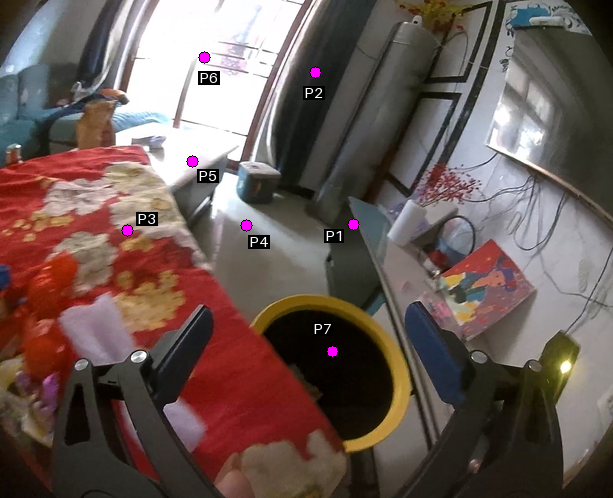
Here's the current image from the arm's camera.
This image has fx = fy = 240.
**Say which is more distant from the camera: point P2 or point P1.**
point P2

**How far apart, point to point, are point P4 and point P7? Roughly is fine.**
about 117 centimetres

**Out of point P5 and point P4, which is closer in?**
point P5

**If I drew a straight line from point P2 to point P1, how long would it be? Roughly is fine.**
about 124 centimetres

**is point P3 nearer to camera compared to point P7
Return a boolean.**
true

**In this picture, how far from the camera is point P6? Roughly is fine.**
about 155 centimetres

